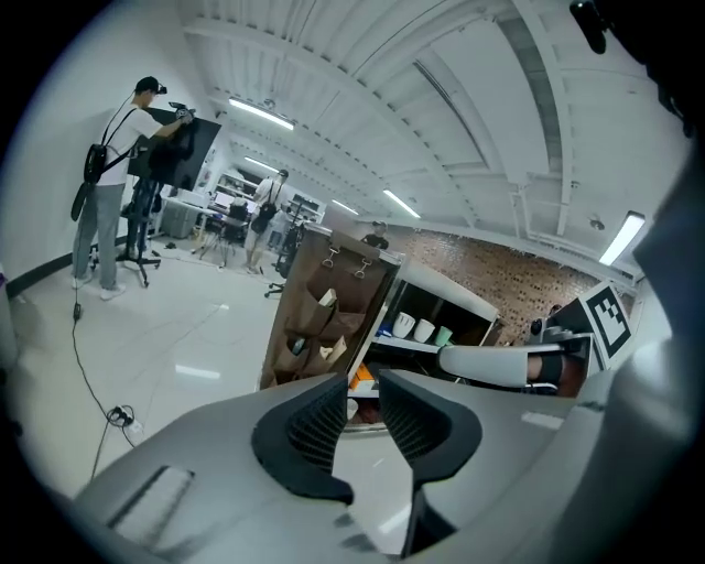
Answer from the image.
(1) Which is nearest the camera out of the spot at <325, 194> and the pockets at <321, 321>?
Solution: pockets at <321, 321>
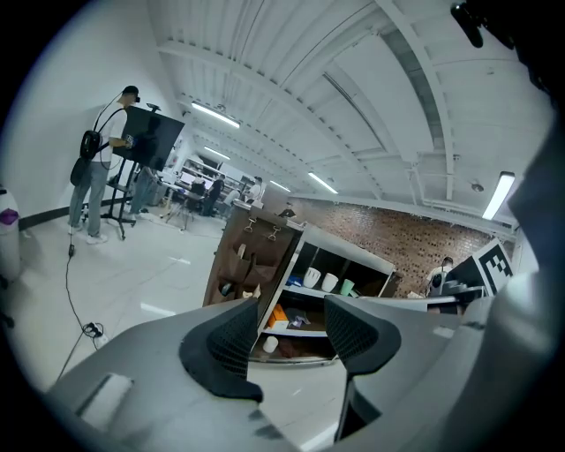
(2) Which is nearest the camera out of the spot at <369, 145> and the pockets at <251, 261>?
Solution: pockets at <251, 261>
